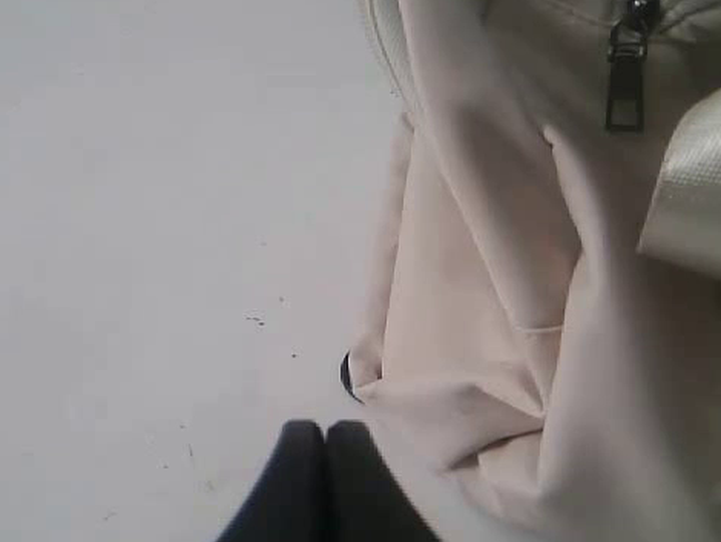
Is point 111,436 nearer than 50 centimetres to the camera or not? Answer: Yep
